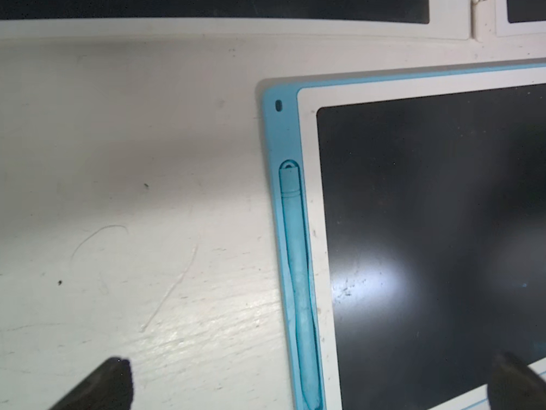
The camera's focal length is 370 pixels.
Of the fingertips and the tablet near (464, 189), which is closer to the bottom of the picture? The fingertips.
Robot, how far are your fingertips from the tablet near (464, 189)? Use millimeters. 150
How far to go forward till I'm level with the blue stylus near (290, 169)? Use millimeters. 92
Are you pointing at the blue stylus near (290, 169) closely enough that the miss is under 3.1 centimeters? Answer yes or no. Yes.
